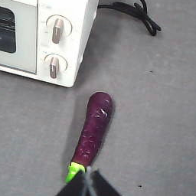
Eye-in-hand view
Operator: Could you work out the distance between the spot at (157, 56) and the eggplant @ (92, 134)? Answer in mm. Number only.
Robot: 268
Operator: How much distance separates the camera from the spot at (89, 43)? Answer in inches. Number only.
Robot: 27.7
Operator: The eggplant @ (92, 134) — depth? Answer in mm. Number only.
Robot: 527
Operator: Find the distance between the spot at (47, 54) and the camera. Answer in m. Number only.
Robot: 0.530
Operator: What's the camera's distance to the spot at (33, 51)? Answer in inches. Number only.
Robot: 21.0
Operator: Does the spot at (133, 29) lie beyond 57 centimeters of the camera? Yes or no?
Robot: Yes.
